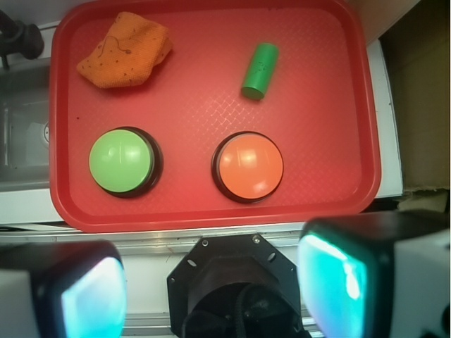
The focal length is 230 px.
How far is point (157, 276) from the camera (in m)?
0.29
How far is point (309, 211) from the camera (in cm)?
28.4
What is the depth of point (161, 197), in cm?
29.0
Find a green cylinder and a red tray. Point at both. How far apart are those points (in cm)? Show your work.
Green cylinder: pixel (260, 70), depth ~ 27.6 cm
Red tray: pixel (352, 177), depth ~ 29.4 cm
Offset in the image plane ~ 17.8 cm
Depth offset = 29.4 - 27.6 = 1.8 cm
Total distance = sqrt(offset in the image plane**2 + depth offset**2) = sqrt(17.8**2 + 1.8**2) = 17.9 cm
